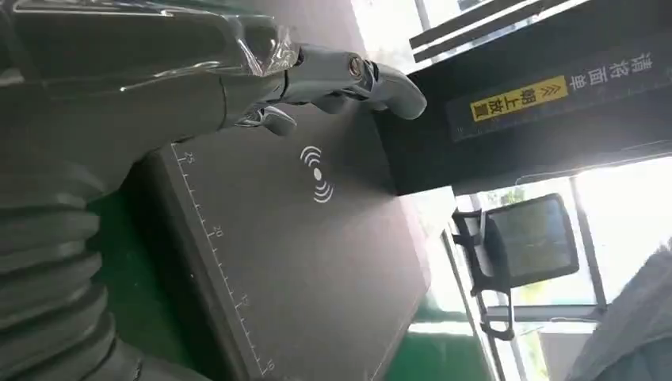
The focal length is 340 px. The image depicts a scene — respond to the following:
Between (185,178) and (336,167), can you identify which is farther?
(336,167)

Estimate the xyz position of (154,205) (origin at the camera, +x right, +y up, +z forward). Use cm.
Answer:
(-12.0, -0.8, 21.7)

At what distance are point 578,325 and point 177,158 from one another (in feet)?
8.446

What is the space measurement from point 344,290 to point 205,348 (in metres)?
0.150

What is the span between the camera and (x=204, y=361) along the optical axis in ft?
0.774

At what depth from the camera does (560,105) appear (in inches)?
13.91

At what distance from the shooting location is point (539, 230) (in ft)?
3.672

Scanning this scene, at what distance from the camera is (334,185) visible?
0.373 m

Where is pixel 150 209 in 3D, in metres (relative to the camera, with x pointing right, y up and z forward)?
(-0.124, -0.011, 0.219)

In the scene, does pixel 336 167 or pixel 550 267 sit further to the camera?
pixel 550 267

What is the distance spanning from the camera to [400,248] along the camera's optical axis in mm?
472

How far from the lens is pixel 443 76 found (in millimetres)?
388

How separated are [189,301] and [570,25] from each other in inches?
16.73

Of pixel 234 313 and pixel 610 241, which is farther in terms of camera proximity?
pixel 610 241

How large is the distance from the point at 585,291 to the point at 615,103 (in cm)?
218.7

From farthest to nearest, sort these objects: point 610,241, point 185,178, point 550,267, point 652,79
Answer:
point 610,241 → point 550,267 → point 652,79 → point 185,178

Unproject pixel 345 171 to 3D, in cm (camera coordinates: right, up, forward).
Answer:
(0.5, 2.4, 39.6)

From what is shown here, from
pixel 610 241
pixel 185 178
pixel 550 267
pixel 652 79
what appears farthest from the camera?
pixel 610 241

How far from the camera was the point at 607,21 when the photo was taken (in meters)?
0.326

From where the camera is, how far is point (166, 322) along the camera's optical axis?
0.228m

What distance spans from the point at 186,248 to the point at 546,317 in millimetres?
2507

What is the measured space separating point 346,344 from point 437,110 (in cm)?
27.8

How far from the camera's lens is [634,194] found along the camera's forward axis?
173.1cm
